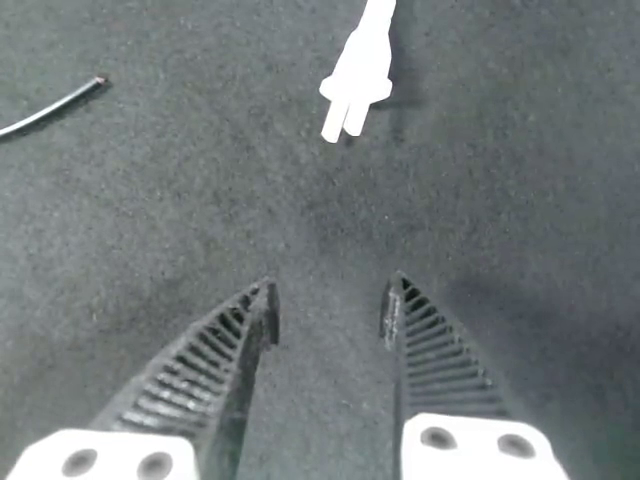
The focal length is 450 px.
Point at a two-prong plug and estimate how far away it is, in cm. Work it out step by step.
Location: (358, 73)
Endpoints: (326, 140), (389, 28)
Size in the image = sqrt((389 - 326)^2 + (140 - 28)^2) = 129 px
Real size: about 4.1 cm
Depth = focal length * real size / size in the image = 450 * 4.1 / 129 = 14.3 cm
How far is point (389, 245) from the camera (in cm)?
14.8
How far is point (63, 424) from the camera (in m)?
0.17
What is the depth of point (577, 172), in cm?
13.8
